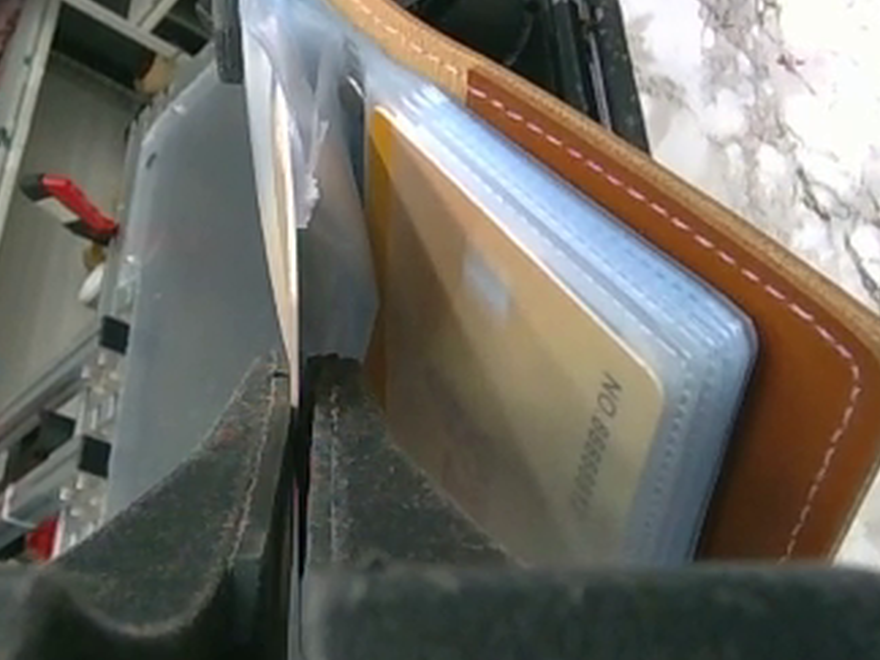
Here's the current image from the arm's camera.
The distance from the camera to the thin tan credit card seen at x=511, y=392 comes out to 12 cm.
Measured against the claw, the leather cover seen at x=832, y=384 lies right.
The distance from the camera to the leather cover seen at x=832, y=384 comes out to 9 cm.
